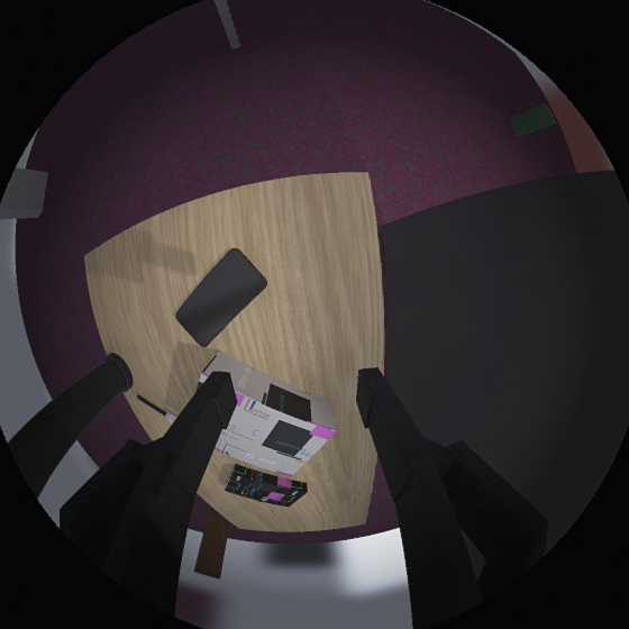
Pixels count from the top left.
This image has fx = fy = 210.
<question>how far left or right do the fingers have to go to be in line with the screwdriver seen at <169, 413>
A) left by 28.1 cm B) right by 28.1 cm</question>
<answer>A)</answer>
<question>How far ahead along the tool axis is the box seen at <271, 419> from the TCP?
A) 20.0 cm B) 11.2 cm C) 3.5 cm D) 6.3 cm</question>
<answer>B)</answer>
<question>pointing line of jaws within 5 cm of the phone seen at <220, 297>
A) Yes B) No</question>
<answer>B)</answer>
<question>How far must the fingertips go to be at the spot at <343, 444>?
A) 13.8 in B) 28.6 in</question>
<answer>A)</answer>
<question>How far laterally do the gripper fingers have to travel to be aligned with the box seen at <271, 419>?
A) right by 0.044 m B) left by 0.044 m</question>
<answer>B)</answer>
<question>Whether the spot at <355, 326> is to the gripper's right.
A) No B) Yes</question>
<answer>B)</answer>
